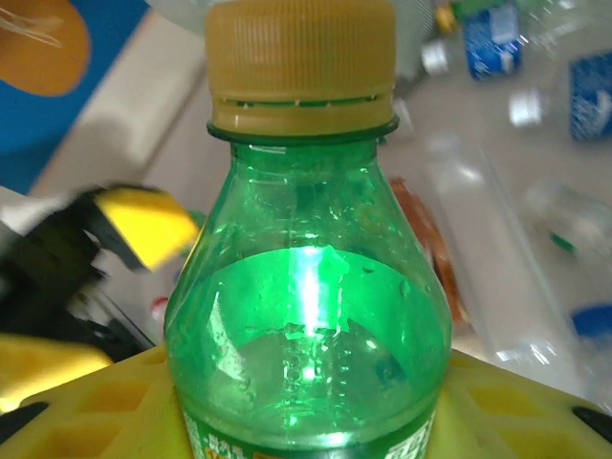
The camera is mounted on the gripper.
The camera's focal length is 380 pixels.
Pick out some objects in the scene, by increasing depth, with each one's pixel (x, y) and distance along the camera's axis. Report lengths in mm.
1. clear plastic bottle: [512, 307], 254 mm
2. clear plastic bottle: [579, 224], 259 mm
3. clear plastic bottle: [573, 100], 283 mm
4. clear plastic bottle: [497, 40], 343 mm

